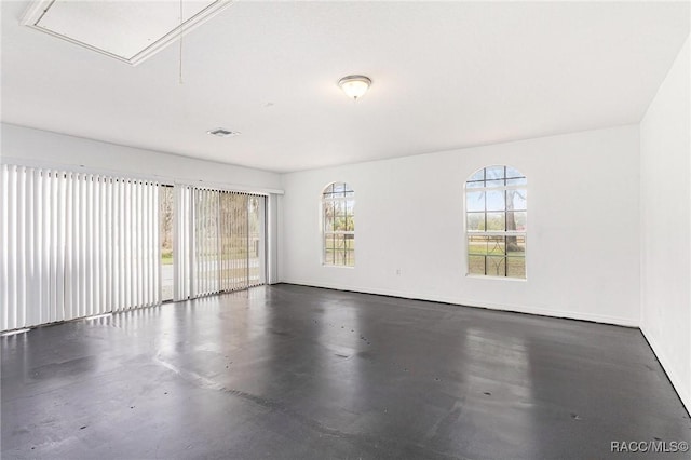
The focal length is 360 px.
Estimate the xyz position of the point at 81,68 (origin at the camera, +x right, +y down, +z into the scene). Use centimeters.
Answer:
(-217, -133, 295)

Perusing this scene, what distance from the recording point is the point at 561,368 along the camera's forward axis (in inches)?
131

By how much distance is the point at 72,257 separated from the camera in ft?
16.8

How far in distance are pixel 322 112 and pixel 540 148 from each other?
11.0 feet

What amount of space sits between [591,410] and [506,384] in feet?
1.93

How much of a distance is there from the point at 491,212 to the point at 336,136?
2821 millimetres

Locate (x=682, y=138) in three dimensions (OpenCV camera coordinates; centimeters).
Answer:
(255, -69, 271)

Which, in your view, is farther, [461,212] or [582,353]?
[461,212]

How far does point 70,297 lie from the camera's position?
510 cm

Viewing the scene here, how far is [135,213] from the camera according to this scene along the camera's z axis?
19.1 ft

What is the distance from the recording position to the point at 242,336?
14.3 feet

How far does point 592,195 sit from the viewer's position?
16.0 feet

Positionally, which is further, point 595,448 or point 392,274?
point 392,274

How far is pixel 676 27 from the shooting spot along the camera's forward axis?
7.84ft

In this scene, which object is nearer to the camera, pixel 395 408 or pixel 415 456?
pixel 415 456

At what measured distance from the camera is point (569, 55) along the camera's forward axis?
2764 millimetres

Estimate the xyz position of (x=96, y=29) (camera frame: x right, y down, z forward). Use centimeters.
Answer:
(-163, -131, 235)

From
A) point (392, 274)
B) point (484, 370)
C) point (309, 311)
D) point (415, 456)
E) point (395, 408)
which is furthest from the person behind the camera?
point (392, 274)

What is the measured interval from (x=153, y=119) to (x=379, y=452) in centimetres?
424

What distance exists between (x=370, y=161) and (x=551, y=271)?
367 centimetres

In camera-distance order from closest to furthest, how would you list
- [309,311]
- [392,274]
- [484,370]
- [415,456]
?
[415,456] < [484,370] < [309,311] < [392,274]

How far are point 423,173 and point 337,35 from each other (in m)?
4.22

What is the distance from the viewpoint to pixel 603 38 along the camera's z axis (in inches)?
99.0
